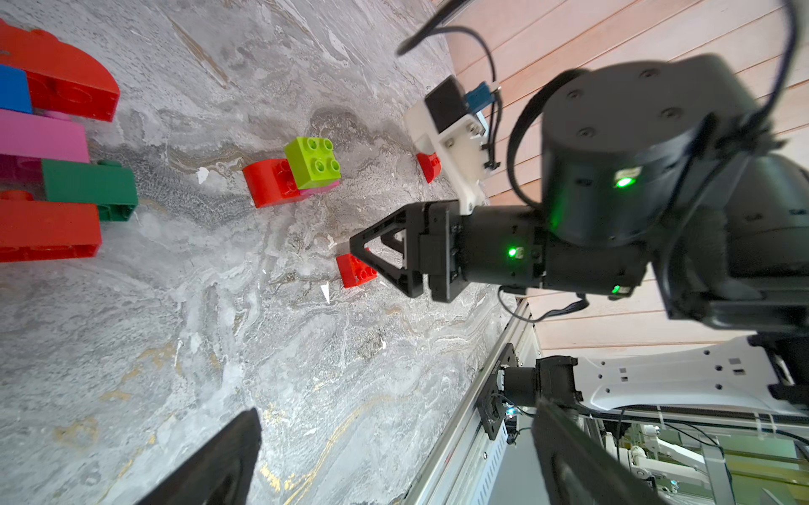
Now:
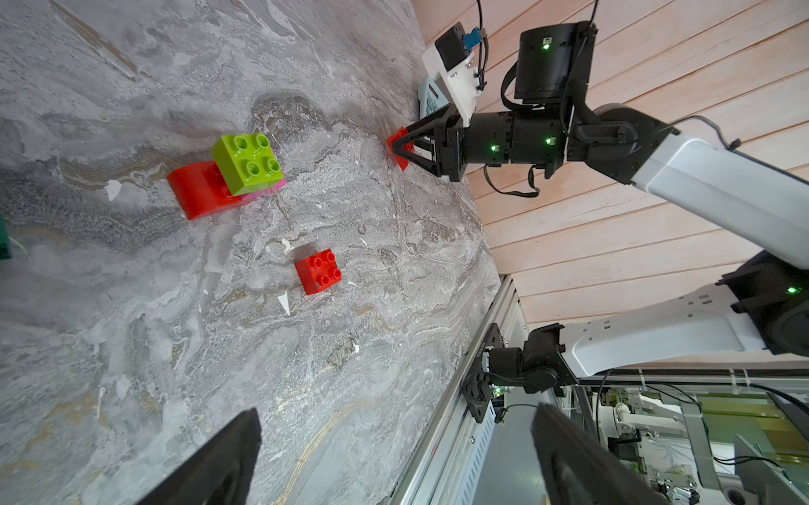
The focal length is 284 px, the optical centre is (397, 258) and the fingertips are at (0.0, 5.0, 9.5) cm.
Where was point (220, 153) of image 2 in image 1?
[293, 151]
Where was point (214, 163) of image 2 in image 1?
[284, 160]
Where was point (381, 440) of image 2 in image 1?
[400, 437]
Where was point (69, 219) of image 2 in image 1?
[169, 195]
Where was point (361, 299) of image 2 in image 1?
[390, 300]
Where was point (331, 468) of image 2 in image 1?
[355, 454]
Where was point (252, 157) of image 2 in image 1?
[319, 157]
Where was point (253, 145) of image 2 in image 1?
[320, 146]
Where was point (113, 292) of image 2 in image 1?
[195, 260]
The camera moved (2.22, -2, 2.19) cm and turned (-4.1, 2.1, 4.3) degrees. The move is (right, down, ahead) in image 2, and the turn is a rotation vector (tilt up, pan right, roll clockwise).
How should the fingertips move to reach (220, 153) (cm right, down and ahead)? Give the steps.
Same point in image 1: (293, 151)
Lens distortion: small
Without the rotation = (293, 151) rotated by (4.1, -2.1, -4.3) degrees = (269, 134)
Parallax in x = 269 - 220 = 49 px
Pixels from centre = 269 - 397 = -128 px
Depth = (focal length * move right - pixels from centre * move ahead) / parallax = (284 * 2.22 - (-128) * 2.19) / 49 = (630.48 - (-280.32)) / 49 = 910.8 / 49 = 18.6 cm
Right of the camera ≈ -11.6 cm
Down from the camera ≈ -6.5 cm
From the fingertips = (right, down, depth) - fingertips = (-11.6, -6.5, 18.6) - (0.0, 5.0, 9.5) = (-11.6, -11.5, 9.1) cm
Would the fingertips close on that exact spot? no
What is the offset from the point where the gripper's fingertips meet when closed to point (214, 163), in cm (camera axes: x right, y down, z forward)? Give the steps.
Same point in image 1: (284, 160)
Lens distortion: small
Without the rotation = (284, 160) rotated by (4.1, -2.1, -4.3) degrees = (260, 144)
Parallax in x = 260 - 214 = 46 px
Pixels from centre = 260 - 397 = -137 px
Depth = (focal length * move right - pixels from centre * move ahead) / parallax = (284 * 2.22 - (-137) * 2.19) / 46 = (630.48 - (-300.03)) / 46 = 930.51 / 46 = 20.2 cm
Right of the camera ≈ -13.0 cm
Down from the camera ≈ -6.3 cm
From the fingertips = (right, down, depth) - fingertips = (-13.0, -6.3, 20.2) - (0.0, 5.0, 9.5) = (-13.0, -11.3, 10.7) cm
Would the fingertips close on that exact spot? no
